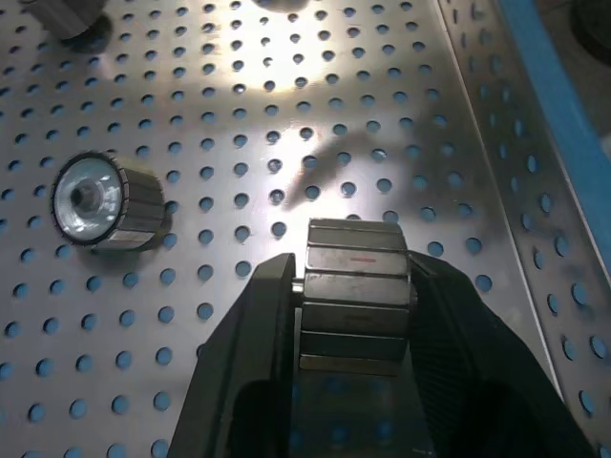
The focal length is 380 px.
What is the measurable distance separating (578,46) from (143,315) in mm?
221

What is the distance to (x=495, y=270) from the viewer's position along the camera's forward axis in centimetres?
14.0

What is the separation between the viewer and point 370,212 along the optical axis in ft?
0.498

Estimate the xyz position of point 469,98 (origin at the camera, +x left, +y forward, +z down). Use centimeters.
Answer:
(-7.3, 16.9, -6.0)

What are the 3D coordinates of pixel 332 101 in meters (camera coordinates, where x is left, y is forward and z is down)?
(-0.012, 0.173, -0.060)

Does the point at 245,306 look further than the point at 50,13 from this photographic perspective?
No

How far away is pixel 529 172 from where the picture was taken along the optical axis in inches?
5.22

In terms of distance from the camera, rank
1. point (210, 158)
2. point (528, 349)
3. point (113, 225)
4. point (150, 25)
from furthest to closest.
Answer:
point (150, 25) > point (210, 158) > point (113, 225) > point (528, 349)

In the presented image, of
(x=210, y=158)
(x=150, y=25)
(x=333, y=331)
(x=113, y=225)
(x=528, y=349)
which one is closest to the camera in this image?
(x=528, y=349)

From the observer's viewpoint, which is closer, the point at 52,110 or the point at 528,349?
the point at 528,349

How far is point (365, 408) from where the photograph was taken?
0.403 ft

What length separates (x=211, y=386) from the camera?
6.3 cm

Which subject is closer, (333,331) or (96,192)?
(333,331)

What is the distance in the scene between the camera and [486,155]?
158 millimetres

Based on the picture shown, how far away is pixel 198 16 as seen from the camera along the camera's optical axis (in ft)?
0.659

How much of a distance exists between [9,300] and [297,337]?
121mm

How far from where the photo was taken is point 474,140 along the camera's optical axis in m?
0.161

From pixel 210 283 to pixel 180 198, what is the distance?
4.1cm

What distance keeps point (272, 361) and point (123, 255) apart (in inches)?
4.45

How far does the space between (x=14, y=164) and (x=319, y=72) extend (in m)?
0.151

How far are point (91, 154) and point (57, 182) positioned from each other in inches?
0.67

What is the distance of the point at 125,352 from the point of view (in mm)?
141

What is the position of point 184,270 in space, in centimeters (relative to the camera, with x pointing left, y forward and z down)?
(4.9, 15.0, 1.6)
